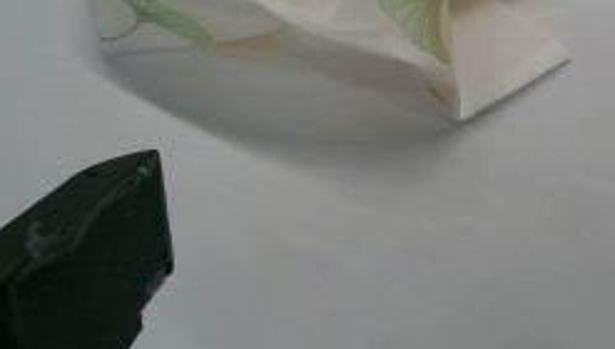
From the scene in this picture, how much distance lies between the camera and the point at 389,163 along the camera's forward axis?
0.667 feet

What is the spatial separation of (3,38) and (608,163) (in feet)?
0.960

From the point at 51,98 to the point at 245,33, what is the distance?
0.093 metres

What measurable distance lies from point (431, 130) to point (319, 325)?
87mm

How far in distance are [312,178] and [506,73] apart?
9.5 centimetres

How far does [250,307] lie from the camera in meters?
0.178

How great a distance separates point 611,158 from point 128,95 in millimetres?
205

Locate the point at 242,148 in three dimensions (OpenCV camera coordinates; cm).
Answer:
(-2.5, -1.1, 22.0)

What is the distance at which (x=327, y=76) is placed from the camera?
237mm

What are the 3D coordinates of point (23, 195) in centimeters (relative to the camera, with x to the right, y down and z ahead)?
(-10.7, 0.7, 22.5)

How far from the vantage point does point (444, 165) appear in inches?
7.83

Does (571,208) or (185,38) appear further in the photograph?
(185,38)

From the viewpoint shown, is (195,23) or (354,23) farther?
(195,23)

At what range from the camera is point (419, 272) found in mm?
176

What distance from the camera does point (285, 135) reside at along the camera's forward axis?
8.67 inches

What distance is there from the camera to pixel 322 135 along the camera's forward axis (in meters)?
0.217

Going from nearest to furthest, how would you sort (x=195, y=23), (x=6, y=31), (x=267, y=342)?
1. (x=267, y=342)
2. (x=195, y=23)
3. (x=6, y=31)

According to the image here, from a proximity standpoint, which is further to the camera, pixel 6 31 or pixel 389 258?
pixel 6 31

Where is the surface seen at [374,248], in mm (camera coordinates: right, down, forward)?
(23, 25, 184)

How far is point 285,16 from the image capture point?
0.599ft

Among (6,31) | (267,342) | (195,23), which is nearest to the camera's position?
(267,342)

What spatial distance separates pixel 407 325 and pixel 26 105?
19.6 centimetres

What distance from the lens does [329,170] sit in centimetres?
20.6
